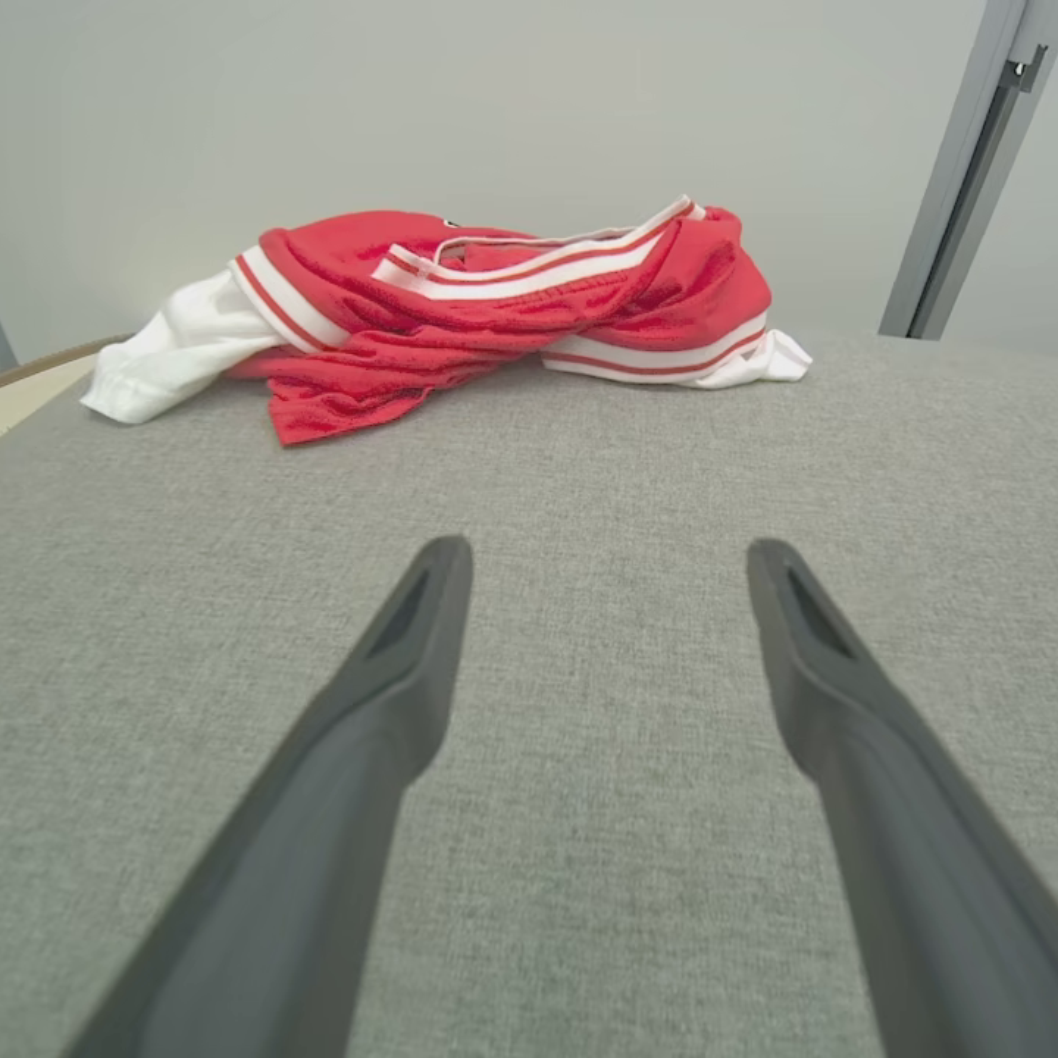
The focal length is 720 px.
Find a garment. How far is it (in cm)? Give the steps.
Pixel: (382, 303)
Edge pixels: (99, 357), (758, 273)
Apparent span = sqrt((758 - 99)^2 + (357 - 273)^2) = 664 px
True span ≈ 29.9 cm
Distance from the camera = focal length * true span / apparent span = 720 * 29.9 / 664 = 32.4 cm
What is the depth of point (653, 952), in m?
0.150
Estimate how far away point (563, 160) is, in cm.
64.6
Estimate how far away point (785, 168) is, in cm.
63.2
